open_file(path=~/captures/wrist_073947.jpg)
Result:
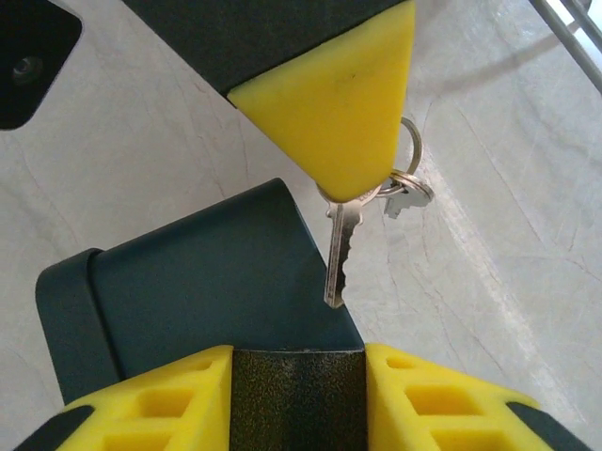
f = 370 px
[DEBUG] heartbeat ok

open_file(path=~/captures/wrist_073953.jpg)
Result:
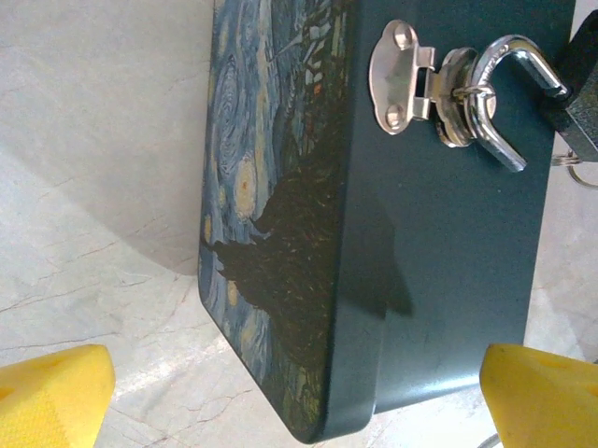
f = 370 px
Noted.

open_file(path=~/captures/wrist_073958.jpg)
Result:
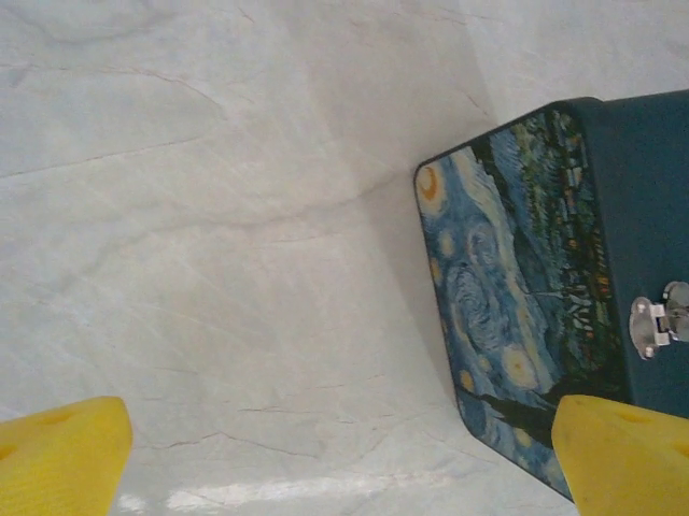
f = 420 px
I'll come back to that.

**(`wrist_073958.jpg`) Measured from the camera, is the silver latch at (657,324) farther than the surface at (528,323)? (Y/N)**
N

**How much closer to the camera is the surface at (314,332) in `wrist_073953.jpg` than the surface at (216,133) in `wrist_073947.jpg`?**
167mm

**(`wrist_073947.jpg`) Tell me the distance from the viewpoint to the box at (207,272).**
104mm

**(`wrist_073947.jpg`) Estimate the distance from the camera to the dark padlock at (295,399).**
84mm

